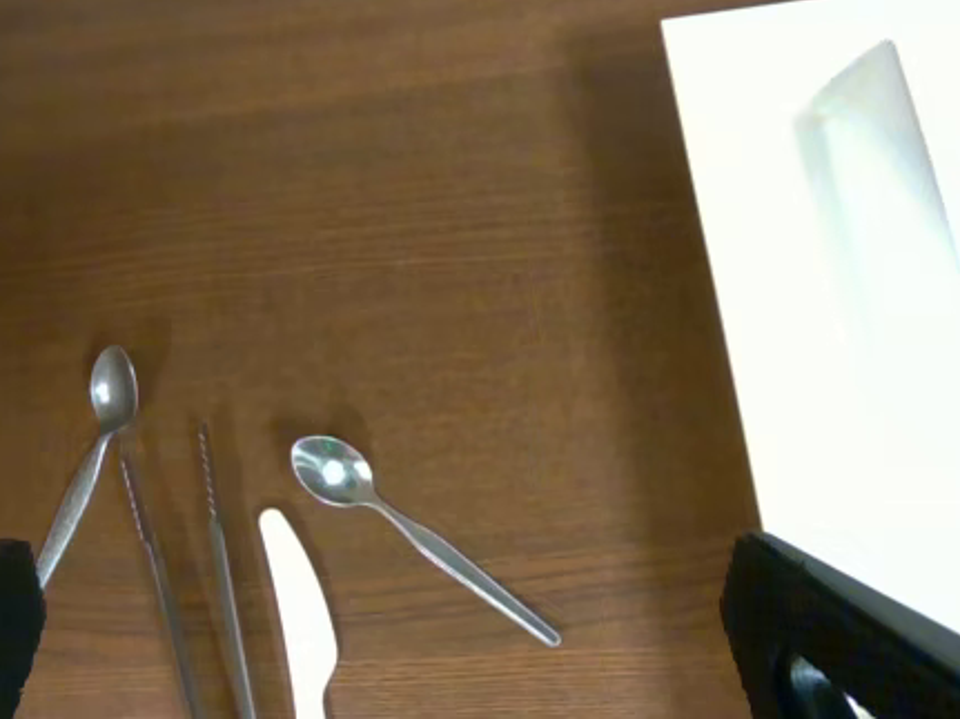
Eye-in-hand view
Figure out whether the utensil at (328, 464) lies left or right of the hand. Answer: left
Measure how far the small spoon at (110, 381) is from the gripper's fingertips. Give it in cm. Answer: 29.2
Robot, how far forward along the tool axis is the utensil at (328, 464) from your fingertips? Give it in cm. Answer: 19.7
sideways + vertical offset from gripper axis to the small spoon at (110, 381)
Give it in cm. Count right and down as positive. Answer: [-13.7, 11.0]
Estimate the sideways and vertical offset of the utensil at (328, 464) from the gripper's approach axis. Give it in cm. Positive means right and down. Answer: [-2.8, 13.2]
